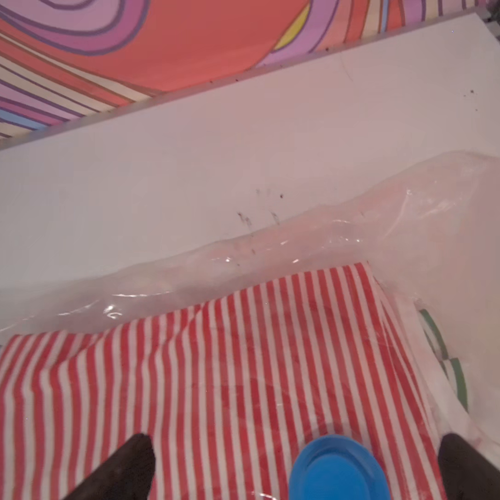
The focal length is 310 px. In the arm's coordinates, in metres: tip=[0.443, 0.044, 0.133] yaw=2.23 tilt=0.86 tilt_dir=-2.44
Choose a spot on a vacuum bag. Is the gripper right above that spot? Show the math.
Vacuum bag: at (489, 238)
Going straight down, the gripper lands at: (305, 433)
Offset right in the image ≈ 0.154 m
Offset up in the image ≈ 0.139 m
Image right, in the arm's axes = (cos(yaw), sin(yaw)) = (cos(2.23), sin(2.23)) = (-0.612, 0.790)
Image up, in the arm's axes = (-sin(yaw), cos(yaw)) = (-0.790, -0.612)
Move = offset right · image right + offset up · image up = 0.154 · (-0.612, 0.790) + 0.139 · (-0.790, -0.612) = (-0.204, 0.037) m
New position = tip + move = (0.443, 0.044) + (-0.204, 0.037) = (0.239, 0.081) m
Distance to move = √((-0.204)² + 0.037²) = 0.207 m
Lined up (within 0.02 m)? 0.207 ≥ 0.02, so no
